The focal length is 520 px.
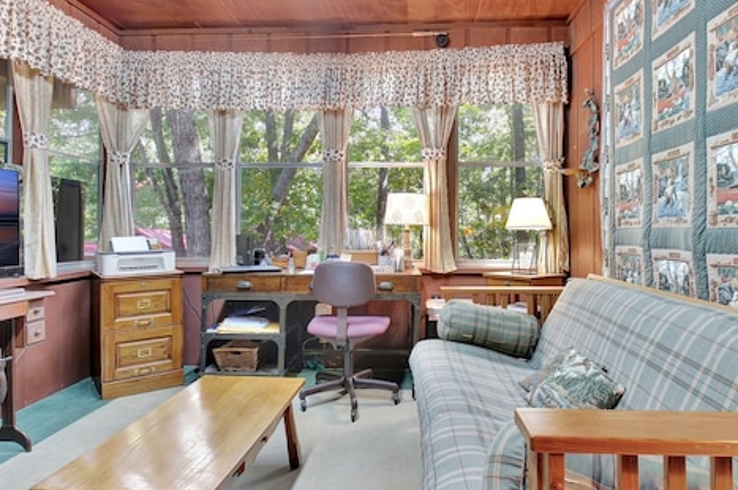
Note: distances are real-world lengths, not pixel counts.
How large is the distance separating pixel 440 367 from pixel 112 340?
88.6 inches

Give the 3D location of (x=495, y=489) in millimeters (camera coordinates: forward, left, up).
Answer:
(1021, -248, -481)

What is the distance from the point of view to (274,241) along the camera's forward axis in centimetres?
432

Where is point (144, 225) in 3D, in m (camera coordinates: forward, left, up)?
(4.30, 1.86, 0.16)

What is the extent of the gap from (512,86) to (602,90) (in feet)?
2.84

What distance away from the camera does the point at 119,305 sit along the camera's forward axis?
11.2 feet

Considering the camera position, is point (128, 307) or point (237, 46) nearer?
point (128, 307)

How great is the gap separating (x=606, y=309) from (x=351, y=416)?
5.11ft

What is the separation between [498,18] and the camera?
4.04m

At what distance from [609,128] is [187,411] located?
2631mm

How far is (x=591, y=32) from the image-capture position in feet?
11.5

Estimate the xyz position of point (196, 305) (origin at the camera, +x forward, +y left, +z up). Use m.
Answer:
(4.20, 1.40, -0.50)

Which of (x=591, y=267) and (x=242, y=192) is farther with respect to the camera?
(x=242, y=192)

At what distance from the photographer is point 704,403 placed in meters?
1.38

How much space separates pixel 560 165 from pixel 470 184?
0.68m

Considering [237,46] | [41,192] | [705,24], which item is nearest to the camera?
[705,24]

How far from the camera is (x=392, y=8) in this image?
386 cm

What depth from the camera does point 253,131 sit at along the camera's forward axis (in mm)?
4333

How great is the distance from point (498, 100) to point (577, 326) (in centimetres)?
218

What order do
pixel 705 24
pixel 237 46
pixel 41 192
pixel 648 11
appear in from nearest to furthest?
1. pixel 705 24
2. pixel 648 11
3. pixel 41 192
4. pixel 237 46

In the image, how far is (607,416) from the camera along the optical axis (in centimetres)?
98

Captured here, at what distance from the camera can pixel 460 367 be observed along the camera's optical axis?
2352mm

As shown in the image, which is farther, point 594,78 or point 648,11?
point 594,78
